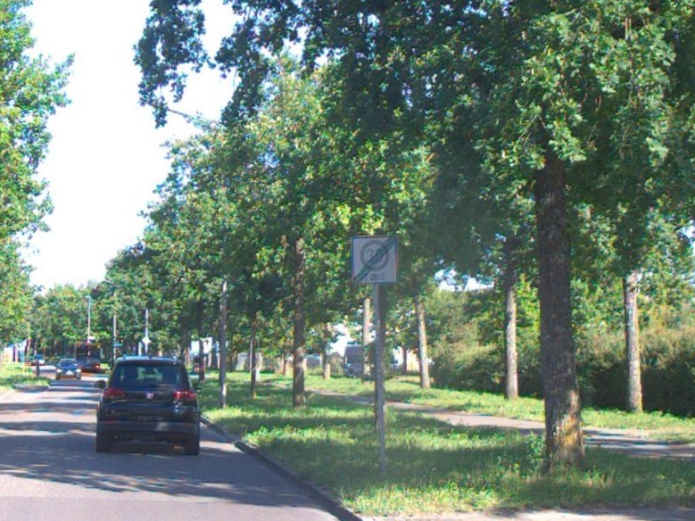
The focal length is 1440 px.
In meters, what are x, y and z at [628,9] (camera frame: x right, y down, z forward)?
(2.59, -2.22, 13.87)

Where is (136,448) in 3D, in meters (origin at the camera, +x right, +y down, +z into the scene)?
(-3.93, 3.33, 26.49)

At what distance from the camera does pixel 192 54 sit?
61.8 feet

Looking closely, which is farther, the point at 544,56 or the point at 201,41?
the point at 201,41

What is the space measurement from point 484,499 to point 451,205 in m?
3.19

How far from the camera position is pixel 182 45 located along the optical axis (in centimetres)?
1909

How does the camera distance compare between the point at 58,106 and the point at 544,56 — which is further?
the point at 58,106

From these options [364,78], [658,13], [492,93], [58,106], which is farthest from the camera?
[58,106]

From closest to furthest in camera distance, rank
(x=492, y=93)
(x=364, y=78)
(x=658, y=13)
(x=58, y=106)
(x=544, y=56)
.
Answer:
(x=544, y=56) < (x=658, y=13) < (x=492, y=93) < (x=364, y=78) < (x=58, y=106)

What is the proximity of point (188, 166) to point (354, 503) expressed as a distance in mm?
23114

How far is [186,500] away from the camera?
55.2 ft

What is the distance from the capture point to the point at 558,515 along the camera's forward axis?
14.6 metres

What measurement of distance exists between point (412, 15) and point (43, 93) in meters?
15.3

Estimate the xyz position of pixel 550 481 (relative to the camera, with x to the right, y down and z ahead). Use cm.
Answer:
(224, 233, 1611)

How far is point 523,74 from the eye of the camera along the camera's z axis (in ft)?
46.7

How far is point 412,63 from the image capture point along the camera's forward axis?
1674 cm

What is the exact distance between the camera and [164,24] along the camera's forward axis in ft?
61.7

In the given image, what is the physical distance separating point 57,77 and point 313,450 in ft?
41.4

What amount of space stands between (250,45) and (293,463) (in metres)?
6.20

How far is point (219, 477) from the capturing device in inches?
806

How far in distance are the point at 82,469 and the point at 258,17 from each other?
22.0 ft

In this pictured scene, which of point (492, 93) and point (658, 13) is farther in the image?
point (492, 93)

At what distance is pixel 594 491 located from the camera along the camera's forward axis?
612 inches
